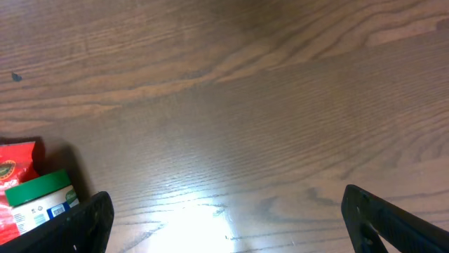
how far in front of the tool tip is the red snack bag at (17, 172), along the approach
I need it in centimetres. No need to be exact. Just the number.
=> 18
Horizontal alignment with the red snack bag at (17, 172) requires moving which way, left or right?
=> left
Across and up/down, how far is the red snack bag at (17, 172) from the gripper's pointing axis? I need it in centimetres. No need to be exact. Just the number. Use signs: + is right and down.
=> (-28, 11)
